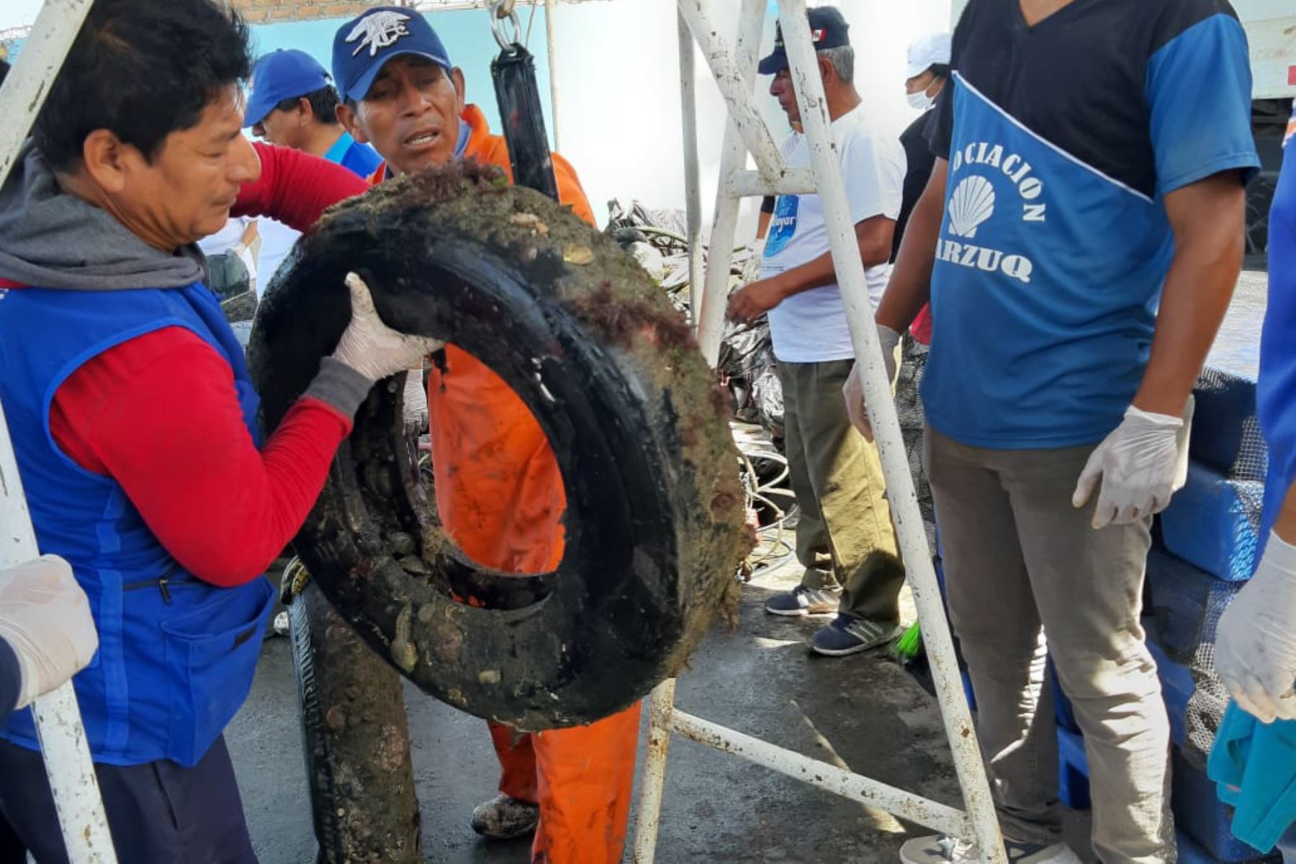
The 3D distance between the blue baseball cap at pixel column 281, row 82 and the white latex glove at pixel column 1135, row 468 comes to 2.26 m.
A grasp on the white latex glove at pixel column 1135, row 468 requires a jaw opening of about 0.12 m.
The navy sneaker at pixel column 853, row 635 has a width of 0.09 m.
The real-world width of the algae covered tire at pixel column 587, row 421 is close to 0.66 m.
